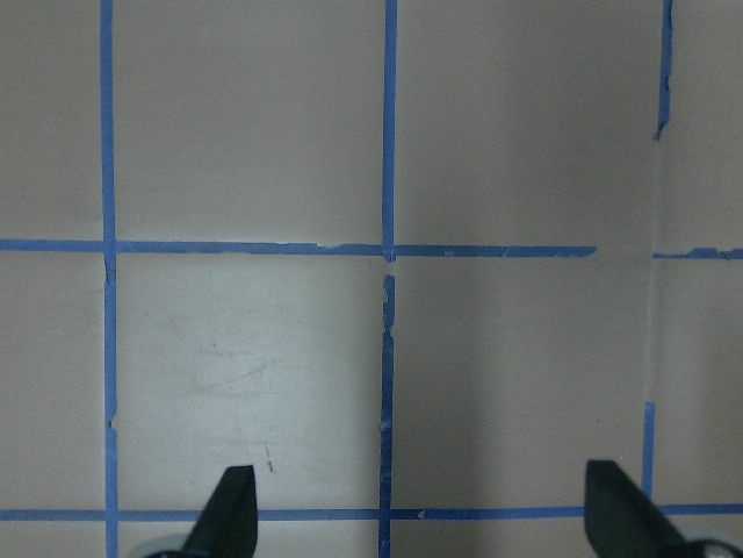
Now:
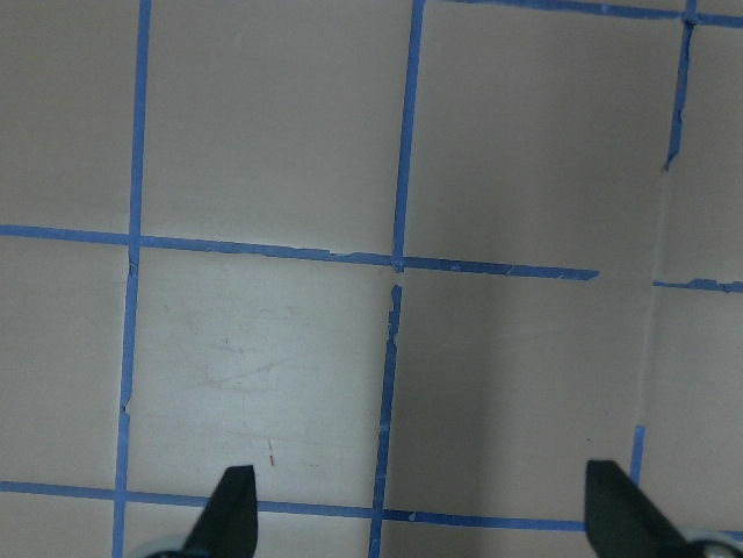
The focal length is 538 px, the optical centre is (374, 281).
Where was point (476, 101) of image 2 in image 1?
[458, 79]
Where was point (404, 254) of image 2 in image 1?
[395, 242]
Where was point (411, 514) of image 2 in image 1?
[420, 512]
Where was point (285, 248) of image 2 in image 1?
[269, 243]
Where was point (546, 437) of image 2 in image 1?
[553, 422]
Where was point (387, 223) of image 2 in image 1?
[374, 211]
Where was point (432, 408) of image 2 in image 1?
[434, 401]
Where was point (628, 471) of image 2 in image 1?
[640, 454]
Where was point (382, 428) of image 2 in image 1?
[384, 424]
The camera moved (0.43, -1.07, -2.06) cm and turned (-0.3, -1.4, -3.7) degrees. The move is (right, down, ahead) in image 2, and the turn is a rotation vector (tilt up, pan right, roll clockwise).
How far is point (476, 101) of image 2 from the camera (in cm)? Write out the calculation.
In image 1: (458, 79)
Lens distortion: small
Without the rotation = (458, 79) rotated by (0.3, 1.4, 3.7) degrees = (485, 81)
Parallax in y = 81 − 101 = -20 px
Pixels from centre = 81 − 281 = -200 px
Depth = (focal length × move down − pixels from centre × move ahead) / parallax = (538 × (-1.07) − (-200) × (-2.06)) / (-20) = (-575.66 − 412) / (-20) = -987.66 / (-20) = 49.4 cm
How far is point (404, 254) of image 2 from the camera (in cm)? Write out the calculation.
In image 1: (395, 242)
Lens distortion: small
Without the rotation = (395, 242) rotated by (0.3, 1.4, 3.7) degrees = (411, 241)
Parallax in y = 241 − 254 = -13 px
Pixels from centre = 241 − 281 = -40 px
Depth = (focal length × move down − pixels from centre × move ahead) / parallax = (538 × (-1.07) − (-40) × (-2.06)) / (-13) = (-575.66 − 82.4) / (-13) = -658.06 / (-13) = 50.6 cm
